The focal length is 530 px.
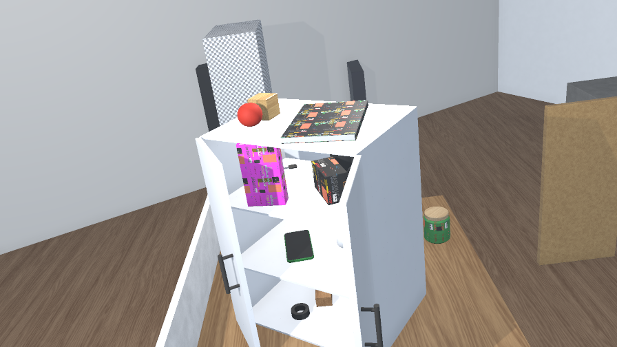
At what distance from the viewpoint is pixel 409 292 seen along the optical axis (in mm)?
1438

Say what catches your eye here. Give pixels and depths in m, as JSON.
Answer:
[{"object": "box", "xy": [329, 179], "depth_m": 1.285}, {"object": "jar", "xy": [436, 225], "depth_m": 1.750}, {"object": "block", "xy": [266, 104], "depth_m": 1.361}, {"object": "phone", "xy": [298, 246], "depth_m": 1.496}]

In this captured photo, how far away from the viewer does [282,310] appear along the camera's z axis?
1.560 m

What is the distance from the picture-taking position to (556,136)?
8.573ft

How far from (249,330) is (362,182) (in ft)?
1.721

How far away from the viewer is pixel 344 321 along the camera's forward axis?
1.480 metres

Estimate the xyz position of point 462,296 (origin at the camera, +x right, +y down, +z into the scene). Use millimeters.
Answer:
(438, 350, 1521)

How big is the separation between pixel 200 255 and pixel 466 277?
805 millimetres

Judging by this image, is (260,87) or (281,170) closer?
(281,170)

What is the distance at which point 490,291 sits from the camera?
1.524 meters

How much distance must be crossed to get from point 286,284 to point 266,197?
0.441 metres

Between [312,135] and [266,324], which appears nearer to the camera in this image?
[312,135]

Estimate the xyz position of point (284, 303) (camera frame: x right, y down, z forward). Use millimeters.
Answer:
(-71, 385, 1588)

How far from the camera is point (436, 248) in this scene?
1.758 meters

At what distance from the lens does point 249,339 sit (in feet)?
4.554

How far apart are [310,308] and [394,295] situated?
30.1 centimetres

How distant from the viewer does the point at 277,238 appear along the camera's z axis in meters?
1.569

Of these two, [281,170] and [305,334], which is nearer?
[281,170]
